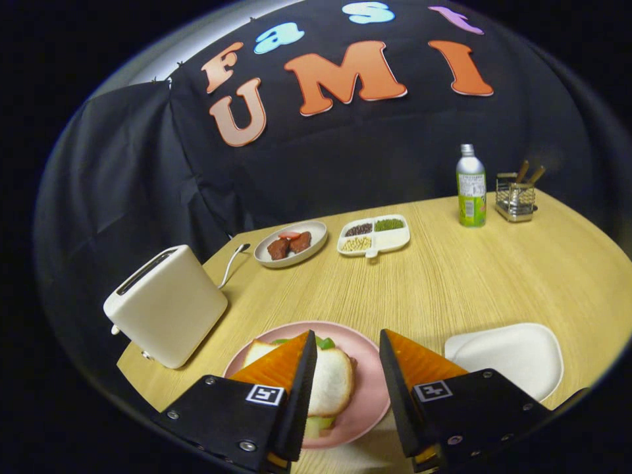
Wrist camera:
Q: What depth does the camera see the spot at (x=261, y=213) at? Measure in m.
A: 0.992 m.
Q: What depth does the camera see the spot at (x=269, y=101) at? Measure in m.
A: 0.652 m.
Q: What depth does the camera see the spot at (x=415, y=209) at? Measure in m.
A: 0.520 m.
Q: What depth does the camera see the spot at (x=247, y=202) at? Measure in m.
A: 0.995 m.
